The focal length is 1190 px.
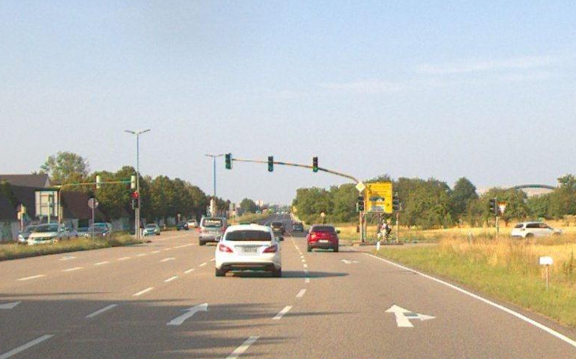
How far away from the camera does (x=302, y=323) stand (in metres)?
18.4

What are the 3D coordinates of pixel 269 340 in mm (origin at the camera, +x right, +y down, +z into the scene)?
(-232, 2029, 15799)

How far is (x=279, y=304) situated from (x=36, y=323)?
19.5 feet

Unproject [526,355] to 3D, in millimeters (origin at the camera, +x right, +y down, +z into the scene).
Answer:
(2828, 2003, 13943)

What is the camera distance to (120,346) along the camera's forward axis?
48.8ft

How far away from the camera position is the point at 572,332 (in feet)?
55.9

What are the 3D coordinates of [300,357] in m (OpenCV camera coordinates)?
(0.14, 1.96, 13.73)

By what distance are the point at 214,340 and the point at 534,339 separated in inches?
170

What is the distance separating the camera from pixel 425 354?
14167mm

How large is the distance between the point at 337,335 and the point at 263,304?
661 centimetres

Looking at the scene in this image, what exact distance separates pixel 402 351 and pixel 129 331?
444 cm

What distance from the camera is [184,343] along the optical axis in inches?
598

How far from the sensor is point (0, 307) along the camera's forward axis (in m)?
21.5

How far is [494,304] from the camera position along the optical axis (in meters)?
23.2

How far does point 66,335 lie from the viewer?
16.3 metres

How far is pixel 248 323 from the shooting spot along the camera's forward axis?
60.2ft
